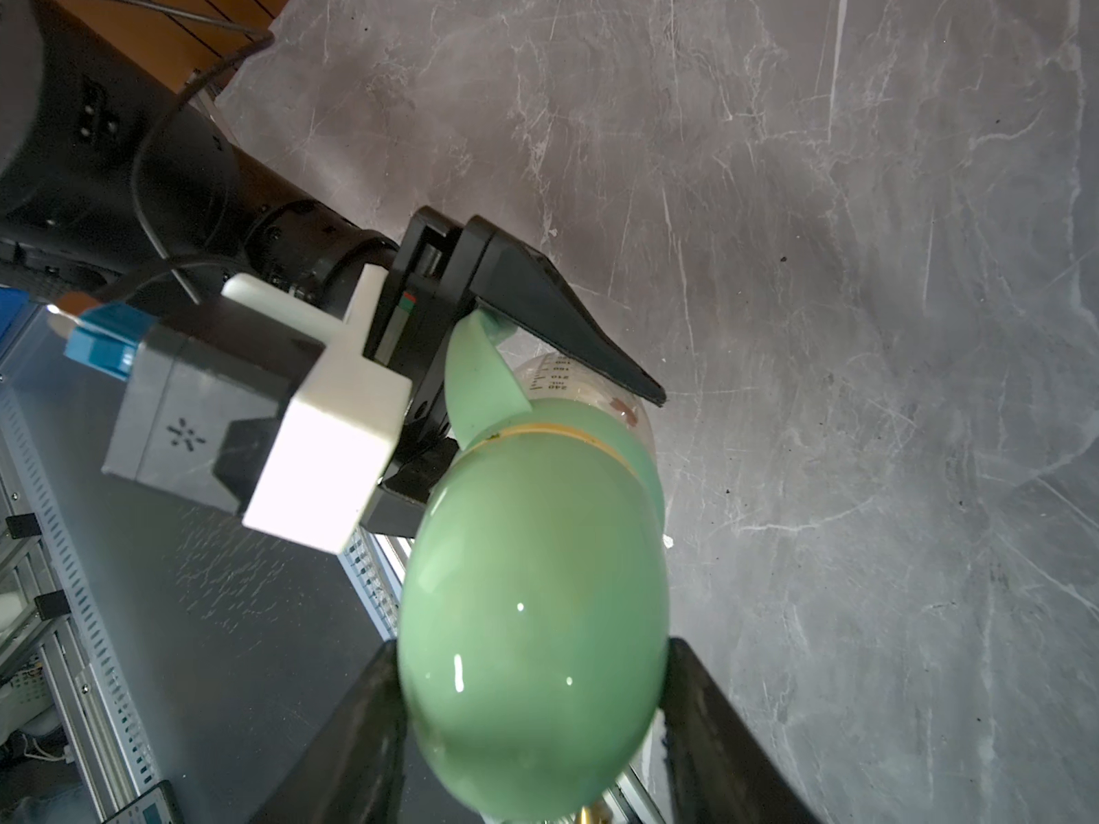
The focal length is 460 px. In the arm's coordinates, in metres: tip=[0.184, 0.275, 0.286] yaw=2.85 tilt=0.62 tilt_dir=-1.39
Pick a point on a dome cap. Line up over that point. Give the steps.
Dome cap: at (534, 570)
Going straight down, the gripper lands at: (539, 666)
Offset right in the picture: about 0.006 m
Offset up in the picture: about 0.023 m
Picture right, in the arm's axes = (cos(yaw), sin(yaw)) = (cos(2.85), sin(2.85)) = (-0.958, 0.287)
Picture up, in the arm's axes = (-sin(yaw), cos(yaw)) = (-0.287, -0.958)
Move = offset right * picture right + offset up * picture up = 0.006 * (-0.958, 0.287) + 0.023 * (-0.287, -0.958) = (-0.012, -0.020) m
New position = tip + move = (0.184, 0.275) + (-0.012, -0.020) = (0.172, 0.255) m
Distance to move = sqrt((-0.012)^2 + (-0.020)^2) = 0.023 m
Already lined up (within 0.02 m)? 0.023 >= 0.02, so no
